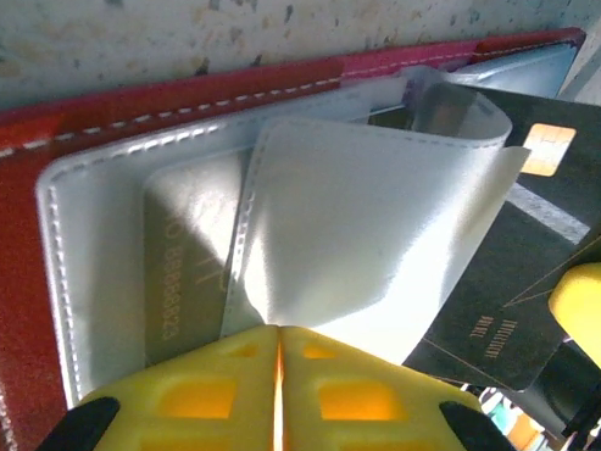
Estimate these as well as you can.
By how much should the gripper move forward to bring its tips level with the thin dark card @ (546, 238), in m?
Looks like 0.021 metres.
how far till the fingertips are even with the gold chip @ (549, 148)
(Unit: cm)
2.0 centimetres forward.
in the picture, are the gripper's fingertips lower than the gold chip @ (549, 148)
Yes.
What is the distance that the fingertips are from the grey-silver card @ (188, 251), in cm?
It measures 3.7 centimetres.
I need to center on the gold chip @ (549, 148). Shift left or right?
Right, that's it.
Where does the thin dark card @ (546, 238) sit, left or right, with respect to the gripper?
Right, judging by the image.
